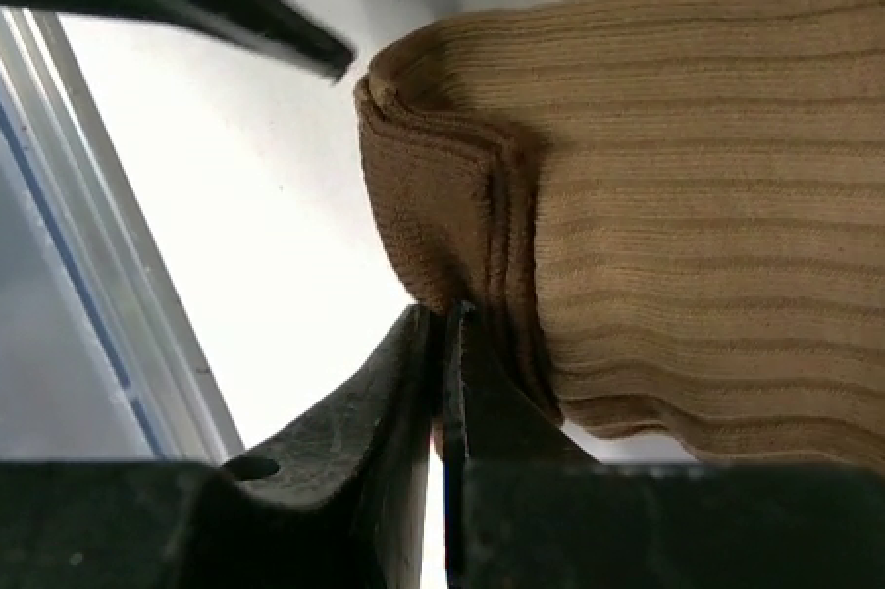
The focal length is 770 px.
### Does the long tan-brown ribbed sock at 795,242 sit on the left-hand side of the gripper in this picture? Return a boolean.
false

